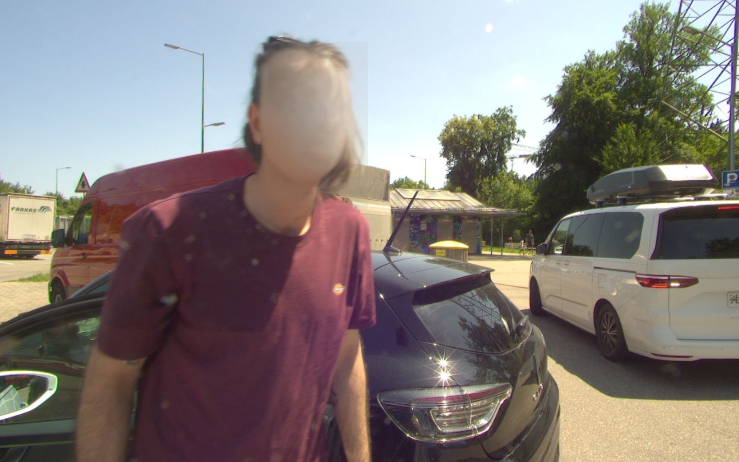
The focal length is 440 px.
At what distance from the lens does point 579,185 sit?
156 feet

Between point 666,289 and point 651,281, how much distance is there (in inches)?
6.3

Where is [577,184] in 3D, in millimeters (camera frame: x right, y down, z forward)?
(22770, -4935, 47406)

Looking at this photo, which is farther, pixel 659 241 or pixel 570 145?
pixel 570 145

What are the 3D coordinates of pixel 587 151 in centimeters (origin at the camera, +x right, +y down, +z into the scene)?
(2546, -893, 5061)

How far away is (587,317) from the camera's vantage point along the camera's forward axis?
5950mm

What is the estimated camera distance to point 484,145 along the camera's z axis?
6264cm

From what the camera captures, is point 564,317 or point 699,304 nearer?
point 699,304

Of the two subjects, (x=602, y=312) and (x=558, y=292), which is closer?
(x=602, y=312)

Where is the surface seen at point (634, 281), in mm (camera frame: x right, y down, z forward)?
(2919, 534, 4732)

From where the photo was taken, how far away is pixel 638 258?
4.69 meters

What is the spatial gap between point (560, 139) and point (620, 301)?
48.2 meters

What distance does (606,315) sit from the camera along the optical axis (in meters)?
5.42

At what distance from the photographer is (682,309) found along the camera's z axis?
4.31 metres

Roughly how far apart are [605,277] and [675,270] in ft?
3.45

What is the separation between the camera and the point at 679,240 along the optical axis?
14.3ft

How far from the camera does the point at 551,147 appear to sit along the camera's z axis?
4908 centimetres

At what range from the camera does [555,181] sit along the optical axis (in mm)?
49515

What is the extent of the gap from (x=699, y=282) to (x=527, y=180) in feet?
176

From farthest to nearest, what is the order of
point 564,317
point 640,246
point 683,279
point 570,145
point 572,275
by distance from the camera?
point 570,145 > point 564,317 > point 572,275 > point 640,246 > point 683,279

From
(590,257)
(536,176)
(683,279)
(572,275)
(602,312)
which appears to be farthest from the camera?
(536,176)

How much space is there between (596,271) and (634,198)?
1002mm

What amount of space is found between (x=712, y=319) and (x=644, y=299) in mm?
614
